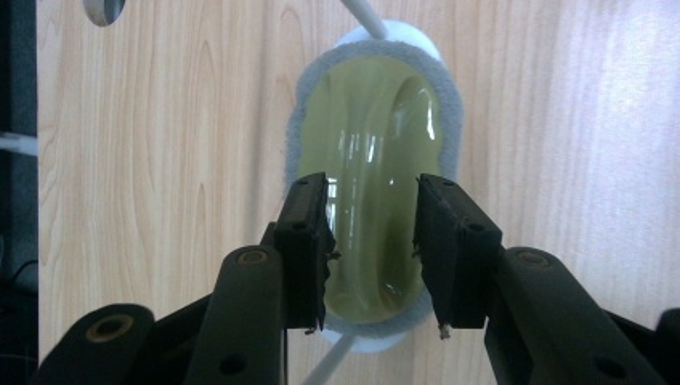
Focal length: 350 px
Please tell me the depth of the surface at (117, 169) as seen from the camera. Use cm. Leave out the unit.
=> 27.4
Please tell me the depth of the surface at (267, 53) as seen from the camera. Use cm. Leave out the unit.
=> 21.9
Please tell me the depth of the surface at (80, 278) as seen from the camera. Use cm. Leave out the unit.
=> 29.9
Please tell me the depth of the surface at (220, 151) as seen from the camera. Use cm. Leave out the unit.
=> 23.7
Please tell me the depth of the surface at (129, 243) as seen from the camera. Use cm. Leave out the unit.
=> 27.4
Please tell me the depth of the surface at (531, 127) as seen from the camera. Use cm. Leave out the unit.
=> 17.0
